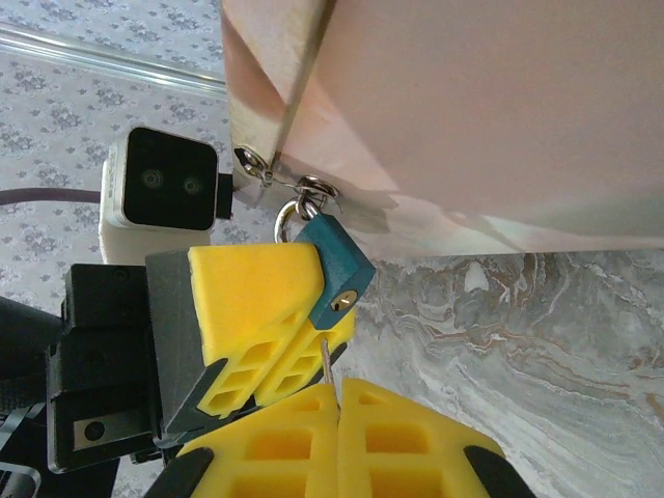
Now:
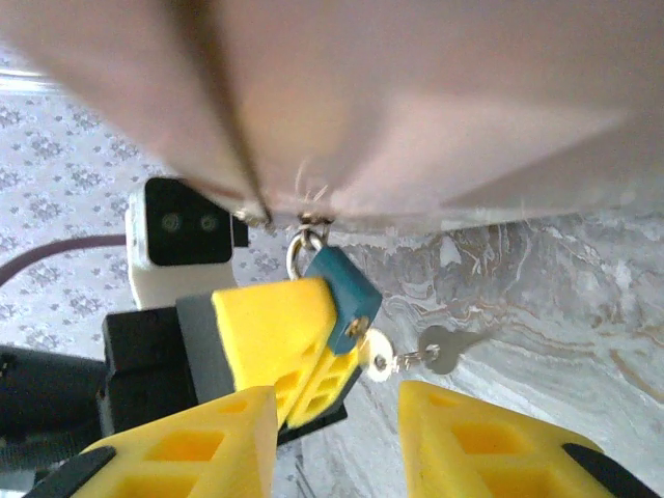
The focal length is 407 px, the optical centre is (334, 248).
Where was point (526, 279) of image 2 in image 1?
[560, 313]
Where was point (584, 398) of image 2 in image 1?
[611, 439]
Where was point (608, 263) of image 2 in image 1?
[655, 307]
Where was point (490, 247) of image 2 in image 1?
[523, 278]
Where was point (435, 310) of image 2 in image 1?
[451, 334]
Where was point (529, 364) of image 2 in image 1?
[552, 398]
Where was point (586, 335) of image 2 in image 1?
[621, 376]
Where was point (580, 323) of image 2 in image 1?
[616, 363]
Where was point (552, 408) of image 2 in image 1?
[572, 445]
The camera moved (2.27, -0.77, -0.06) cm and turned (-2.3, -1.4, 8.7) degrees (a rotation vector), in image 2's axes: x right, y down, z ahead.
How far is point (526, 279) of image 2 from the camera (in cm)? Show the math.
In image 1: (560, 313)
Lens distortion: small
Corrected for the turn = (560, 313) rotated by (2.3, 1.4, -8.7) degrees = (578, 261)
Disparity in x = 578 - 526 = 52 px
Pixels from centre = 578 - 334 = 244 px
Depth = (focal length * move right - pixels from centre * move ahead) / disparity = (407 * 2.27 - 244 * (-0.06)) / 52 = (923.89 - (-14.64)) / 52 = 938.53 / 52 = 18.0 cm
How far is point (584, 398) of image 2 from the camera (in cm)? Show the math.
In image 1: (611, 439)
Lens distortion: small
Corrected for the turn = (611, 439) rotated by (2.3, 1.4, -8.7) degrees = (646, 378)
Disparity in x = 646 - 584 = 62 px
Pixels from centre = 646 - 334 = 312 px
Depth = (focal length * move right - pixels from centre * move ahead) / disparity = (407 * 2.27 - 312 * (-0.06)) / 62 = (923.89 - (-18.72)) / 62 = 942.61 / 62 = 15.2 cm
